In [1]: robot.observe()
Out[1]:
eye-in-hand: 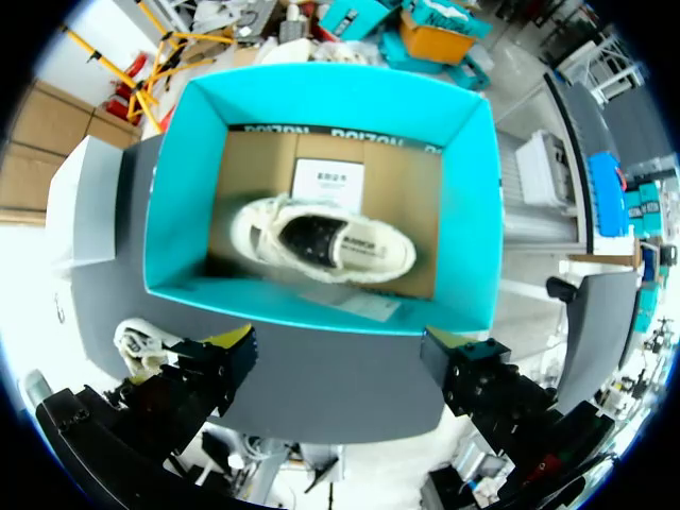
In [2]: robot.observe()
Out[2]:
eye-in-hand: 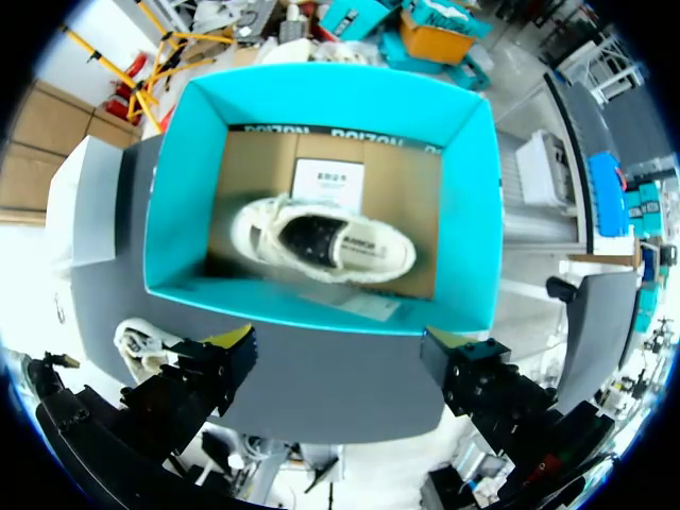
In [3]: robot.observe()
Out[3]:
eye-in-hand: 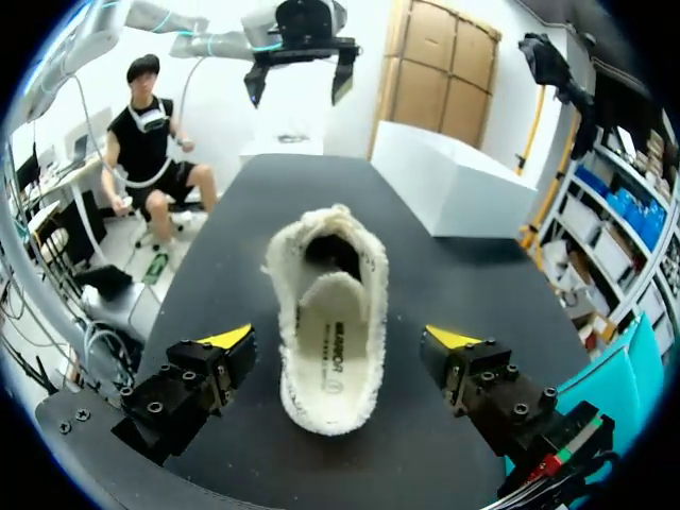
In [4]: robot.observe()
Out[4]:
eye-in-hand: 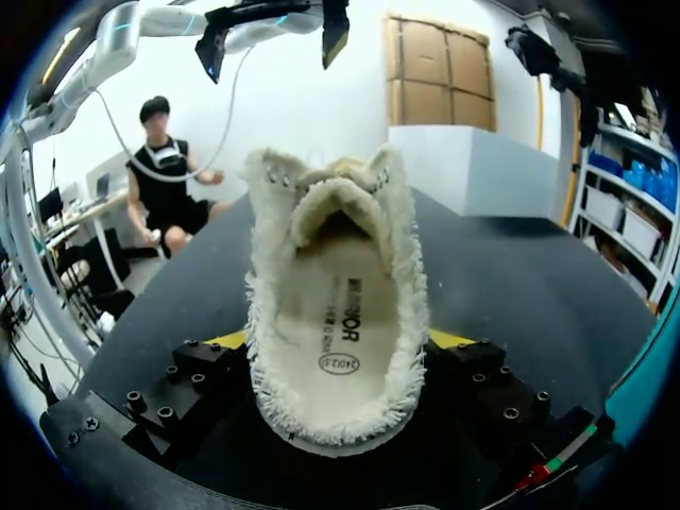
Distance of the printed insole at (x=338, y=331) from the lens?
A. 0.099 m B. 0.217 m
A
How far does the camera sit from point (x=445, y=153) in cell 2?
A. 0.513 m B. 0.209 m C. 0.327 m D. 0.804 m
C
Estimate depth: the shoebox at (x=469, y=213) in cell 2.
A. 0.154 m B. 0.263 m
B
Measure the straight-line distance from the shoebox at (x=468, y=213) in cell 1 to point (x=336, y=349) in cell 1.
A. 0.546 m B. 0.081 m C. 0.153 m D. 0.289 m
D
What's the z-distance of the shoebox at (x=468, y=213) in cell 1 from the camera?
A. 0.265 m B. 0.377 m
A
